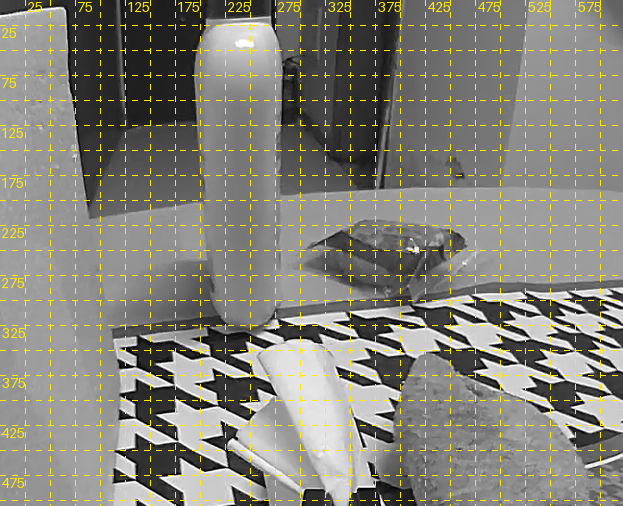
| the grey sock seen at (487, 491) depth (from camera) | 0.136 m |
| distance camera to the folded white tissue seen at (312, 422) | 0.130 m |
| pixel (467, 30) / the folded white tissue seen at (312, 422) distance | 1.513 m |
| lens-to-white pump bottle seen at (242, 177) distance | 0.228 m |
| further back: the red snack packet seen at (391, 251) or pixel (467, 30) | Pixel (467, 30) |
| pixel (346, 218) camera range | 0.381 m |
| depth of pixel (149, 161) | 2.888 m |
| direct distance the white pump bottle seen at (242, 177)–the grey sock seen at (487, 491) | 0.157 m |
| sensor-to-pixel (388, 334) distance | 0.261 m |
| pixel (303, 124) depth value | 3.503 m |
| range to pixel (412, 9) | 1.741 m |
